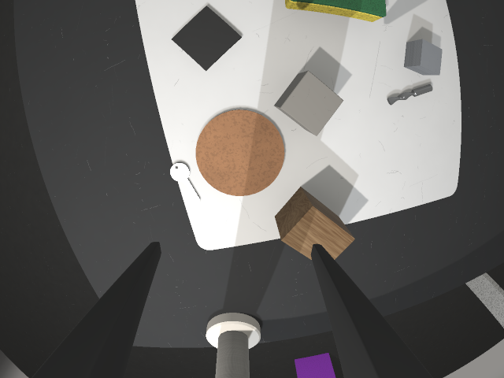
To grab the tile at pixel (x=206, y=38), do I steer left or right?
left
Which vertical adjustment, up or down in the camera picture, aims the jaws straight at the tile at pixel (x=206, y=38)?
up
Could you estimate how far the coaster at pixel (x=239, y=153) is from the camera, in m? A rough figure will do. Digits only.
0.27
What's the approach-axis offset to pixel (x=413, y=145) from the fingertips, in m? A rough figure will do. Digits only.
0.19
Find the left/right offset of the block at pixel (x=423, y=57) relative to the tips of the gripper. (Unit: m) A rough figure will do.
0.20 to the right
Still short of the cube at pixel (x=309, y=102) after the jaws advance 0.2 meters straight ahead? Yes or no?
No.
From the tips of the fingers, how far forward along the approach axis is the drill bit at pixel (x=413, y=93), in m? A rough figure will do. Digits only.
0.18
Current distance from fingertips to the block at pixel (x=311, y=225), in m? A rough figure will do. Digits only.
0.17
